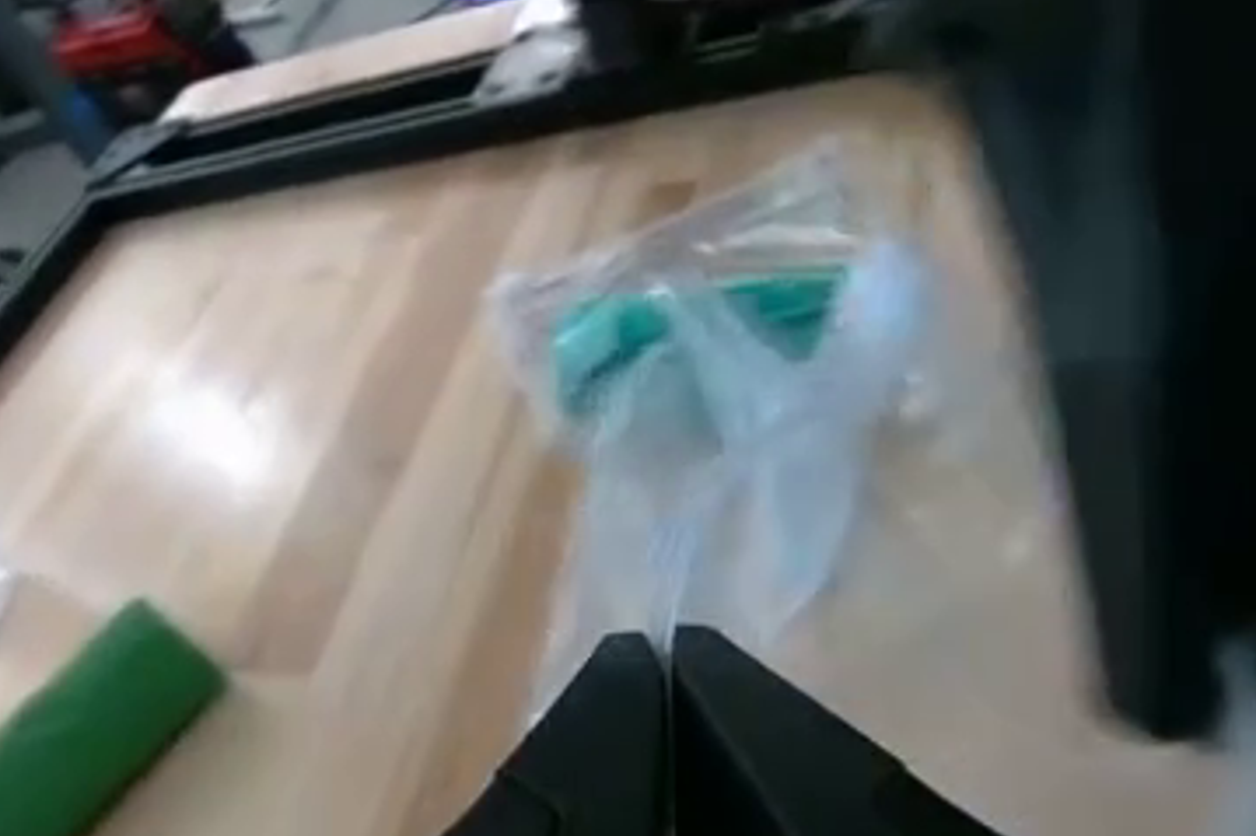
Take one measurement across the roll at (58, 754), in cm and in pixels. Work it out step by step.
True size ≈ 4.6 cm
Edges: (14, 710), (113, 809)
Size in pixels = √((113 - 14)² + (809 - 710)²) = 140 px
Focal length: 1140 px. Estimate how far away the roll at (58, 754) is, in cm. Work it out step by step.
Depth = focal length · true size / size in pixels = 1140 · 4.6 / 140 = 37.5 cm
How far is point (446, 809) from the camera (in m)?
0.329
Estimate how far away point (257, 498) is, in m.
0.467
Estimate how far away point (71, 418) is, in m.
0.572
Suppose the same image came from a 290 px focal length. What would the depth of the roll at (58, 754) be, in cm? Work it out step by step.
Depth = focal length · true size / size in pixels = 290 · 4.6 / 140 = 9.5 cm
